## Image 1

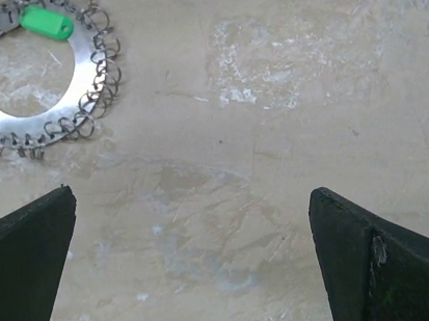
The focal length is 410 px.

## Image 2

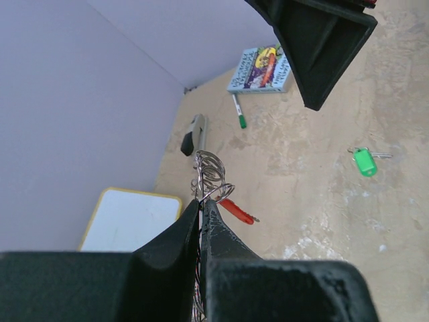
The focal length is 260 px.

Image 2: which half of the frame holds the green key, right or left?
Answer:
Right
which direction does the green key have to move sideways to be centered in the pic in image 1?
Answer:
Right
